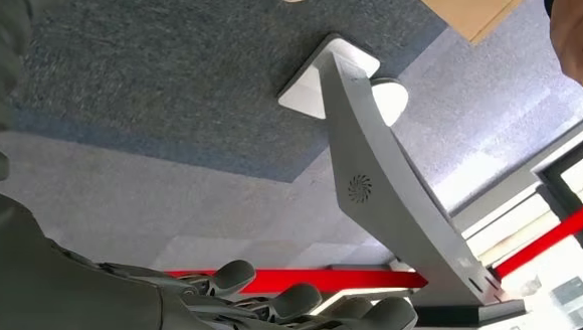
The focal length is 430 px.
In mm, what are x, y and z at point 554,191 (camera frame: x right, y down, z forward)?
(1980, 201, 3195)

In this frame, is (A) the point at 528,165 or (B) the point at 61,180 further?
(A) the point at 528,165

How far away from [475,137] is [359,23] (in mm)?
1353

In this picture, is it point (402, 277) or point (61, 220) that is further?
point (61, 220)

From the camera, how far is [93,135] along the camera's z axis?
1.483m

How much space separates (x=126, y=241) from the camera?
2070mm

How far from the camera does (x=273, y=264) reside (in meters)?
2.929

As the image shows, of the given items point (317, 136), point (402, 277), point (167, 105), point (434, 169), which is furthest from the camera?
point (434, 169)

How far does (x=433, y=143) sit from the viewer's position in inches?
94.63

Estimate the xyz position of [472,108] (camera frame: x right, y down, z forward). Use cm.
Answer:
(94.4, -29.3, 225.4)

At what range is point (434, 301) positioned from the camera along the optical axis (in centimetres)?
107.8

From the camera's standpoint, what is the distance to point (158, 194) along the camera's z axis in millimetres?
1871

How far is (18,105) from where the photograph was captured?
4.242ft

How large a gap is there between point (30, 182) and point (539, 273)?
3.386 meters

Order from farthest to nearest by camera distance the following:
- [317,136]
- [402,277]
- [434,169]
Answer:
[434,169]
[317,136]
[402,277]

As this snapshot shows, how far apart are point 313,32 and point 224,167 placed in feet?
2.305

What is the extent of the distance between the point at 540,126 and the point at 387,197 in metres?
2.010

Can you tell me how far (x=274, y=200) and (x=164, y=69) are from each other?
1.047 m

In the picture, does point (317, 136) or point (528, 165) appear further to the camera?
point (528, 165)

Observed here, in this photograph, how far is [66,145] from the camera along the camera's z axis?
4.849 feet

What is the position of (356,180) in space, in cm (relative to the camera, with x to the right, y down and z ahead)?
(20.0, 5.0, 133.4)

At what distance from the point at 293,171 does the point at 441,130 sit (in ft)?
2.790

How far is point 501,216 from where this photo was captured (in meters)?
3.388
